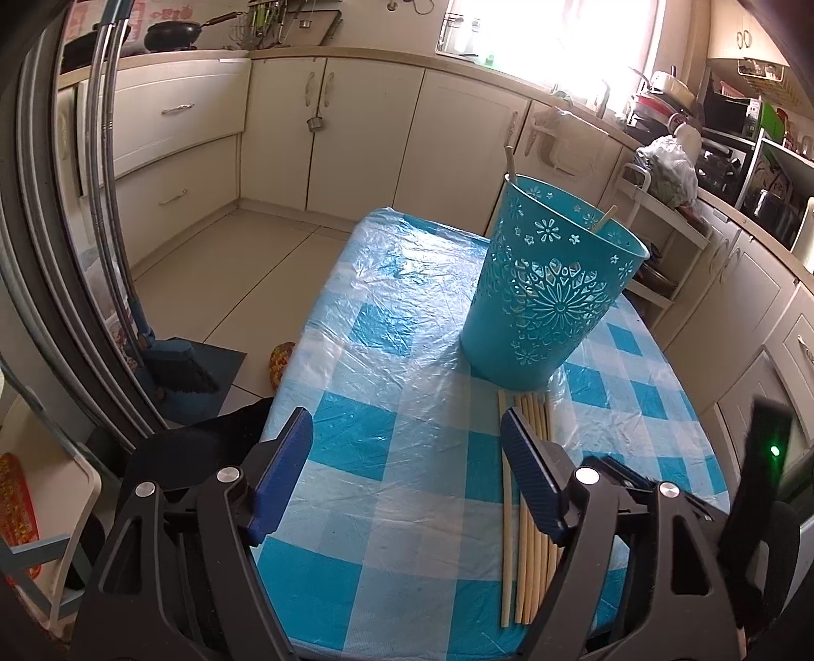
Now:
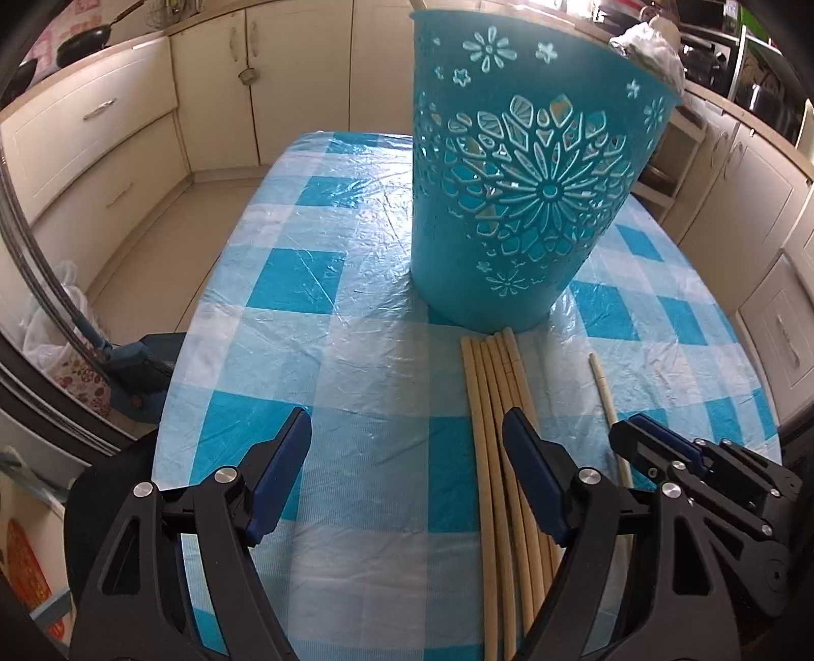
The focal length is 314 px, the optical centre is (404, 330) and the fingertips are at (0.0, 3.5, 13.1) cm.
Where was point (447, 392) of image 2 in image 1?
[480, 419]
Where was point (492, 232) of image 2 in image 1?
[525, 325]
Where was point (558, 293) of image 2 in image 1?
[556, 368]
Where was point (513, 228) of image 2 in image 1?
[537, 324]
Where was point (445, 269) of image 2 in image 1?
[488, 342]
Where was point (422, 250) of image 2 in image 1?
[474, 328]
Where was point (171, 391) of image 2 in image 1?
[287, 385]
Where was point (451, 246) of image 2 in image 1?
[496, 329]
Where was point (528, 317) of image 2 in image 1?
[535, 381]
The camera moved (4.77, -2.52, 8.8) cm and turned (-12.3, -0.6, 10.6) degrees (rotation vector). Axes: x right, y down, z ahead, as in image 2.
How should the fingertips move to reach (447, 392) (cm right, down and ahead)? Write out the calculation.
Match in image 1: (480, 419)
Lens distortion: too large to triangulate
Estimated depth ~ 15.5 cm
Right of the camera = (x - centre x) * depth / focal length = (447 - 404) * 15.5 / 314 = 2.1 cm
Down from the camera = (y - centre y) * depth / focal length = (392 - 330) * 15.5 / 314 = 3.1 cm
From the fingertips = (right, down, depth) - fingertips = (2.1, 3.1, 15.5) - (0.0, 3.5, 13.1) = (2.1, -0.4, 2.4) cm
Between the fingers? no
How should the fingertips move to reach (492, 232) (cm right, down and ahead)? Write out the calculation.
Match in image 1: (525, 325)
Lens distortion: too large to triangulate
Estimated depth ~ 12.3 cm
Right of the camera ~ 3.7 cm
Down from the camera ~ -4.1 cm
From the fingertips = (right, down, depth) - fingertips = (3.7, -4.1, 12.3) - (0.0, 3.5, 13.1) = (3.7, -7.6, -0.8) cm
Between the fingers? no
